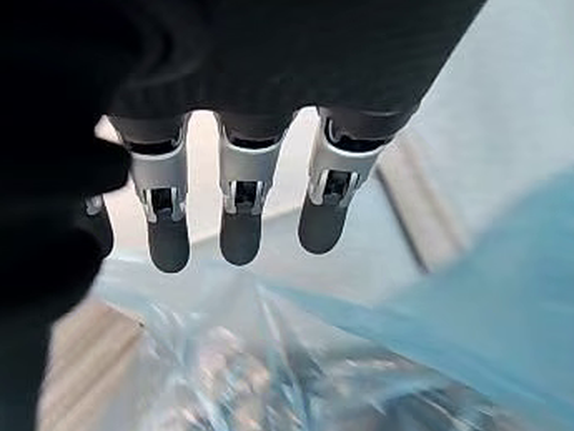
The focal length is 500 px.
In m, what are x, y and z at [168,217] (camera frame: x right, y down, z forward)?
(-0.037, 0.000, 0.157)

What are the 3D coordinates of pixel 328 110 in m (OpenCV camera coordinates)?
(0.007, -0.019, 0.099)

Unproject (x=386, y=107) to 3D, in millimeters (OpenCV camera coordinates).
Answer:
(16, -17, 87)

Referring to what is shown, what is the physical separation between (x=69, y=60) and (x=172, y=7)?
0.043ft

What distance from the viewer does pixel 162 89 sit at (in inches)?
2.94

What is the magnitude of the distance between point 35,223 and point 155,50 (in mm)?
24

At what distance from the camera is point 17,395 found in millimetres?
55

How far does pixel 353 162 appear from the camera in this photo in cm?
13.3

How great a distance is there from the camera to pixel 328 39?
6.8cm

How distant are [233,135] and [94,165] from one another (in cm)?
6.9

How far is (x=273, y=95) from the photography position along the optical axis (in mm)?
77

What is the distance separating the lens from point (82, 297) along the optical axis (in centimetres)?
5.9

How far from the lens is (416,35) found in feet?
0.23

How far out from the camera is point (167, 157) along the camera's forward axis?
13.2 cm

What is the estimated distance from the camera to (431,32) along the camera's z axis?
0.233 feet
